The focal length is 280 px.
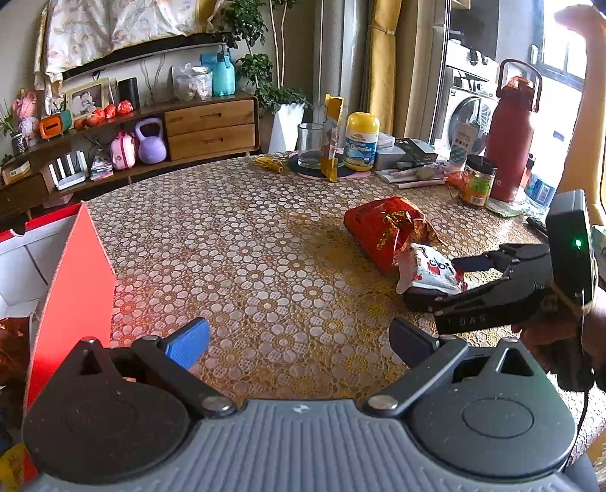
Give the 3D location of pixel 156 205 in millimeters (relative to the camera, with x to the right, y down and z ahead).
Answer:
(-232, -76, 414)

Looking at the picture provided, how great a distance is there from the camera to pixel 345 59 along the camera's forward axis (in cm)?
129.8

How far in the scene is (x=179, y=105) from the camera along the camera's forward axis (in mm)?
1279

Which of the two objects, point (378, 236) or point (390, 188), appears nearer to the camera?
point (378, 236)

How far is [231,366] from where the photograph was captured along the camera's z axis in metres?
0.214

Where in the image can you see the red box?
(72, 295)

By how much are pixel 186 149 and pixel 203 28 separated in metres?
0.744

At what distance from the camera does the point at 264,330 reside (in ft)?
0.800

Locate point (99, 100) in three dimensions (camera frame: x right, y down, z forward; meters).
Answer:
(-1.232, -0.929, 1.227)

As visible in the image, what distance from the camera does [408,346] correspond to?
10.8 centimetres

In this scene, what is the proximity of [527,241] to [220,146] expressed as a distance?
4.844 ft

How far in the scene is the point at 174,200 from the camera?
42.6 cm

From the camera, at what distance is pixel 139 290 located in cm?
27.3

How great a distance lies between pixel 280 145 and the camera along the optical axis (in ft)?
5.203

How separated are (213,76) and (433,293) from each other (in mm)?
1564

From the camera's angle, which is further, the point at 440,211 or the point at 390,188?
the point at 390,188

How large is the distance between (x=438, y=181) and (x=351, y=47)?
1.254m

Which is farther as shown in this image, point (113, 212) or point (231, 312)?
point (113, 212)
